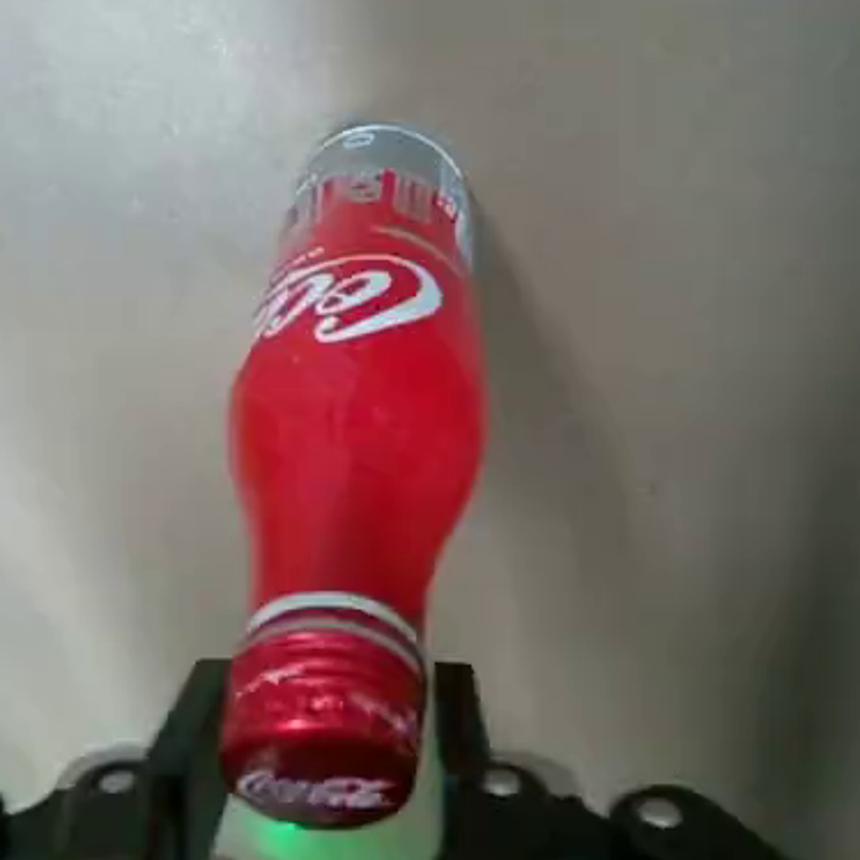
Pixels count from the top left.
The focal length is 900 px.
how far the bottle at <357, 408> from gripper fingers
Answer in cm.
Approximately 5.3 cm.
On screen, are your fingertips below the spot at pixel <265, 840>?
No.
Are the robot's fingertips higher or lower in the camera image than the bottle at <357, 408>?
Lower.
